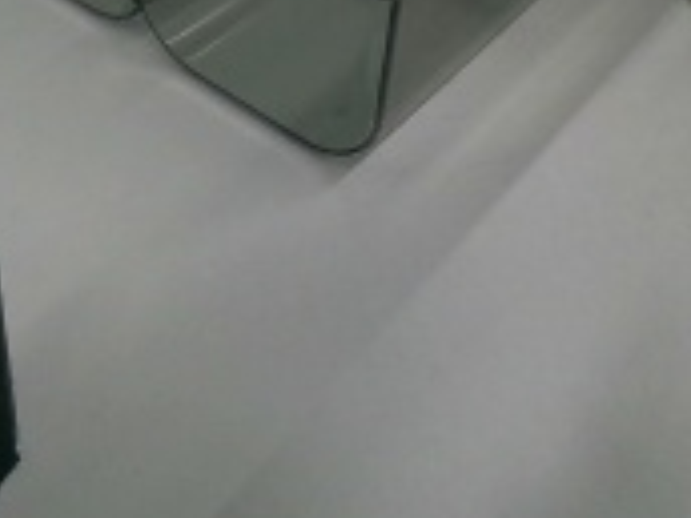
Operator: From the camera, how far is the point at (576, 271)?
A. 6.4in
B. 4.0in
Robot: A
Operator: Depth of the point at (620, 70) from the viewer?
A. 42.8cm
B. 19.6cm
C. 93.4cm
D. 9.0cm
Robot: B
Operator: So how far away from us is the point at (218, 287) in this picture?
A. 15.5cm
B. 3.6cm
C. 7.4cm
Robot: A
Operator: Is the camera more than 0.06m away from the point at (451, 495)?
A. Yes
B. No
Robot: A
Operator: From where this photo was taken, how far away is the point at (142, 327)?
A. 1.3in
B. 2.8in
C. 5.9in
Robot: C
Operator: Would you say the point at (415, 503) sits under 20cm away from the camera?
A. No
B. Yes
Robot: B
